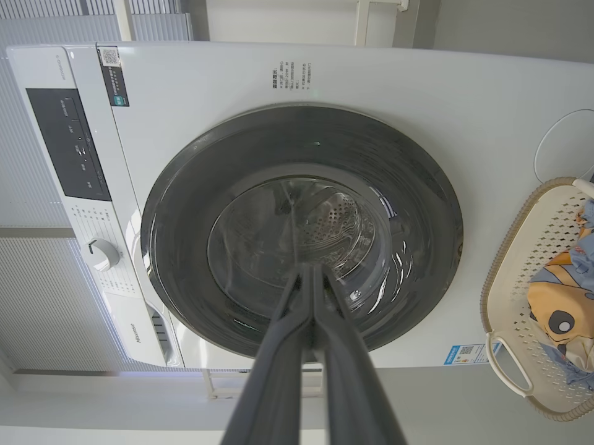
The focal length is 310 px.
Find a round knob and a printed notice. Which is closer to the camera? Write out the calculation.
Round knob: pixel (98, 252), depth ≈ 46.0 cm
Printed notice: pixel (291, 73), depth ≈ 35.4 cm
Compare the depths: 35.4 < 46.0
Closer: printed notice
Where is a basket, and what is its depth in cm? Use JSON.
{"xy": [544, 230], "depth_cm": 44.2}
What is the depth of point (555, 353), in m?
0.444
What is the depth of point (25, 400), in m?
1.575
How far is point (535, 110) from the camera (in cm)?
38.5
